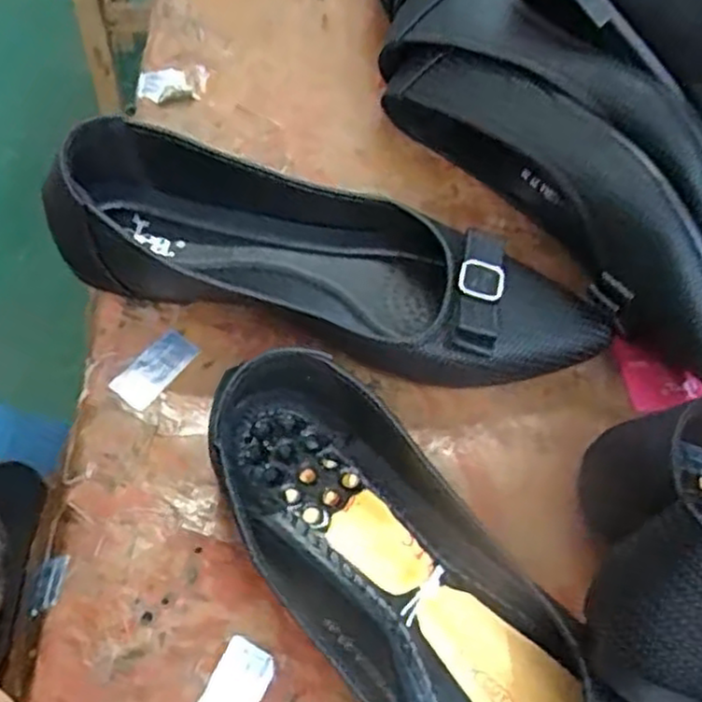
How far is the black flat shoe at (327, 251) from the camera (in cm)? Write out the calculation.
Edge pixels: (46, 176), (597, 354)
Physical size across the line of sight ≈ 26.7 cm
Size in pixels = √((597 - 46)² + (354 - 176)²) = 579 px
Focal length ≈ 720 px
Depth = focal length × physical size / size in pixels = 720 × 26.7 / 579 = 33.2 cm
